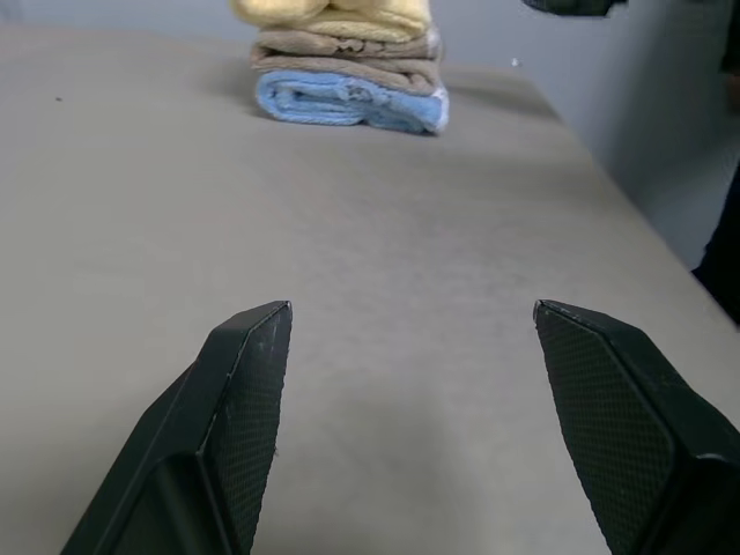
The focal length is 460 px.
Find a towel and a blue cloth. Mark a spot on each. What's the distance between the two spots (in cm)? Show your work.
Towel: at (409, 75), depth ≈ 37.9 cm
Blue cloth: at (298, 97), depth ≈ 38.3 cm
Difference across the image ≈ 9.5 cm
Depth difference = 38.3 - 37.9 = 0.4 cm
Distance = √(difference across the image² + depth difference²) = √(9.5² + 0.4²) = 9.5 cm
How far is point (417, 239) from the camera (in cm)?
24.5
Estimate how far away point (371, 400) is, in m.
0.156
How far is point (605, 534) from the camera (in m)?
0.073
